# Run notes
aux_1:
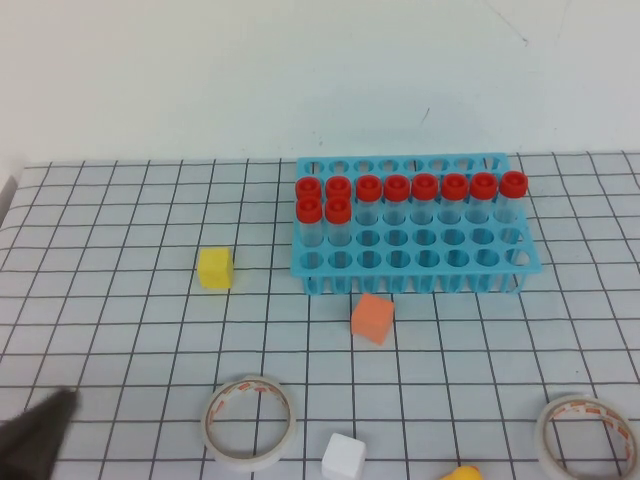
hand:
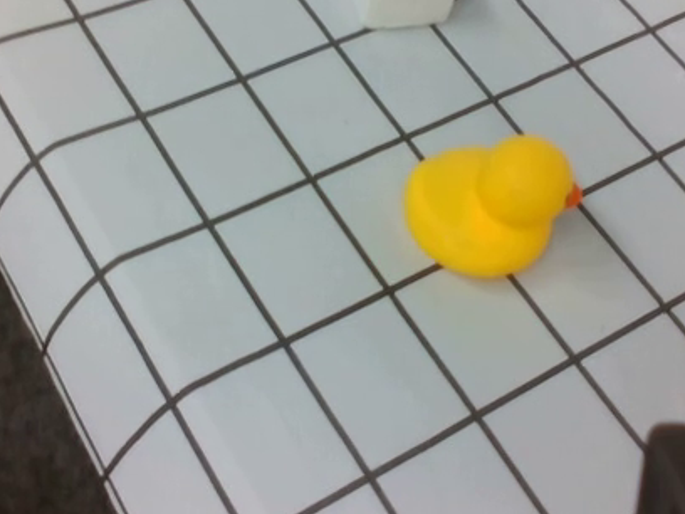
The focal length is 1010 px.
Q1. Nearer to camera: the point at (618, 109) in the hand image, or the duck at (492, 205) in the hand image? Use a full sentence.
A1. Looking at the point at (618, 109) in the hand image and the duck at (492, 205) in the hand image, the camera sits closer to the duck at (492, 205) in the hand image.

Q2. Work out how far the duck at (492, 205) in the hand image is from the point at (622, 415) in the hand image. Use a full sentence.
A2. The direct distance between the duck at (492, 205) in the hand image and the point at (622, 415) in the hand image works out to 79 mm.

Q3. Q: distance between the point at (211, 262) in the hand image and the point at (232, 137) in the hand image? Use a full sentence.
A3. distance from the point at (211, 262) in the hand image to the point at (232, 137) in the hand image is roughly 52 mm

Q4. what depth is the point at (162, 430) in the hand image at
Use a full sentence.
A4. The camera sees the point at (162, 430) in the hand image at a depth of 307 mm.

